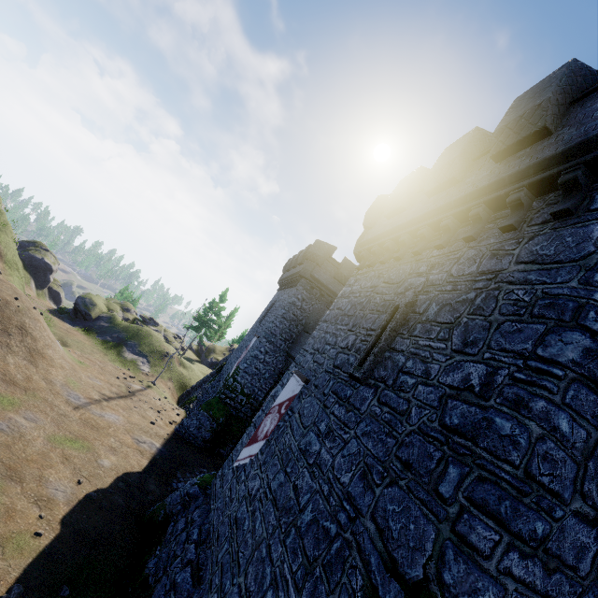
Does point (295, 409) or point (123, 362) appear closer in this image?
point (295, 409)

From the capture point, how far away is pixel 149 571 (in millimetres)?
9016

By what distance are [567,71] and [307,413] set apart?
32.7ft

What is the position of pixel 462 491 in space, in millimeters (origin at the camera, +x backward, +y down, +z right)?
(-3746, 2417, 2054)

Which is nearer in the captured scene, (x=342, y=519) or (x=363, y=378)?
(x=342, y=519)

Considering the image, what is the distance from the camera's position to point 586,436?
148 inches

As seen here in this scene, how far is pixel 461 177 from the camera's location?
28.1 feet

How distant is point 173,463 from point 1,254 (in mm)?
20259

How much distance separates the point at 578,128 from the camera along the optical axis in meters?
5.56

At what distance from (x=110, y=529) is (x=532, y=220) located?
15.4m

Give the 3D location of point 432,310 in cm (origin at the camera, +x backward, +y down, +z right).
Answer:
(-667, 26, 297)

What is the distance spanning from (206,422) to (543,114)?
22.1 meters

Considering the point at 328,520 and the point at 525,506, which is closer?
the point at 525,506

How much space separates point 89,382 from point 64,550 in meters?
12.8

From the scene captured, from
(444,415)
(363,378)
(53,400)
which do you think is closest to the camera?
(444,415)

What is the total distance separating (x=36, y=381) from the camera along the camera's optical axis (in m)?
15.4

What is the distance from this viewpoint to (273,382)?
22781 mm

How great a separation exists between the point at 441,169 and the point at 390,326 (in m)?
5.38

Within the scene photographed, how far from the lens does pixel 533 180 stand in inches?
231

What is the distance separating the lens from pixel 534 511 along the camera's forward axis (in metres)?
3.53

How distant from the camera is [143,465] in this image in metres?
14.7

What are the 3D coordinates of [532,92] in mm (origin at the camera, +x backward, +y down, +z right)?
(-7000, -4845, 5458)

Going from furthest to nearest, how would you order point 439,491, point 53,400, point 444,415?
1. point 53,400
2. point 444,415
3. point 439,491
